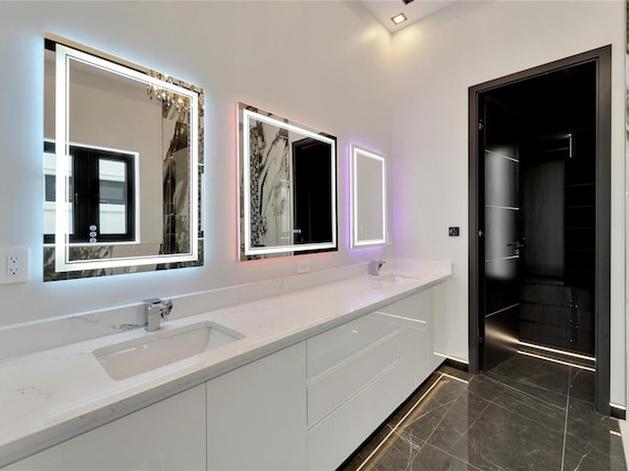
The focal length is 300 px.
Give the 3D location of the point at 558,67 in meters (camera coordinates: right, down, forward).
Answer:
(1.84, -1.27, 2.27)

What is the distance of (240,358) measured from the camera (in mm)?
1060

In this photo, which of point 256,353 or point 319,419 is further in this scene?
point 319,419

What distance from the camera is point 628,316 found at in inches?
78.7

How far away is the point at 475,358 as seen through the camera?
2.64 m

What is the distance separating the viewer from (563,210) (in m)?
3.34

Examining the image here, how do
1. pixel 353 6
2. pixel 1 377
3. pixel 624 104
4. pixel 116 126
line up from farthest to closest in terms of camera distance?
1. pixel 353 6
2. pixel 624 104
3. pixel 116 126
4. pixel 1 377

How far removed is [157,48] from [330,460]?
2151 mm

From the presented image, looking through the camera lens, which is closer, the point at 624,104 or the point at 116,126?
the point at 116,126

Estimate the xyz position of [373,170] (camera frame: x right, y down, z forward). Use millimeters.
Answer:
(568, -619, 2891)

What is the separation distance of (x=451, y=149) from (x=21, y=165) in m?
2.89

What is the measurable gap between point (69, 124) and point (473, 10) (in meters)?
3.16

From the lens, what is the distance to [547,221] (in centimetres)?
342

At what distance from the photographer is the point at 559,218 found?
3.35 metres

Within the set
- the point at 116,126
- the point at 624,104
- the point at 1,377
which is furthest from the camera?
the point at 624,104

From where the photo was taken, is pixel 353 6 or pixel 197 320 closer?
pixel 197 320

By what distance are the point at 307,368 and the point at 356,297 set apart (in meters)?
0.62

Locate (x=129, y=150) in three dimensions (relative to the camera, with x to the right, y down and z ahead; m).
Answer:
(-0.83, -0.38, 1.35)

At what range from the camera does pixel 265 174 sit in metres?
1.90

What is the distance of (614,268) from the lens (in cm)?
207

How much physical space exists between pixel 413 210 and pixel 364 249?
0.68 m

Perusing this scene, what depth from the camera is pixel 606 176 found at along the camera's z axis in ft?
6.79

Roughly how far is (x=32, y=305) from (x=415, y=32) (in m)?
3.57
